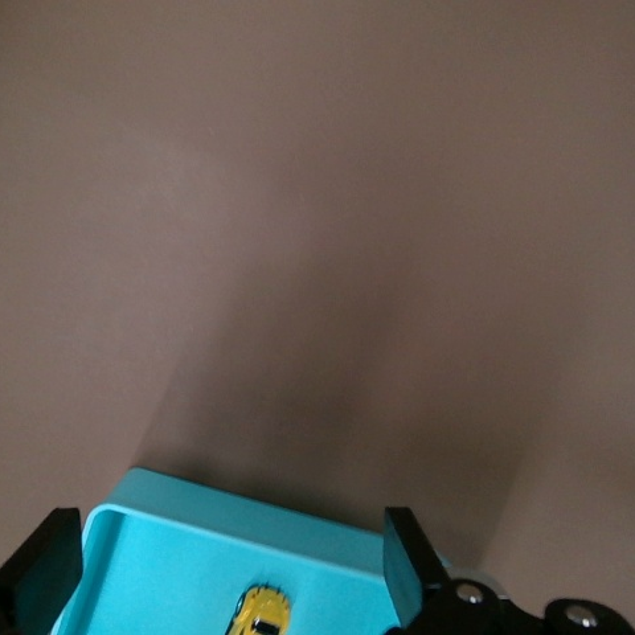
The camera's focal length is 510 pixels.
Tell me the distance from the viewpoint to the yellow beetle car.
439 mm.
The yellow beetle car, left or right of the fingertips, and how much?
Right 8 mm.
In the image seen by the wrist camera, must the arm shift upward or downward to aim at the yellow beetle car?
Down.
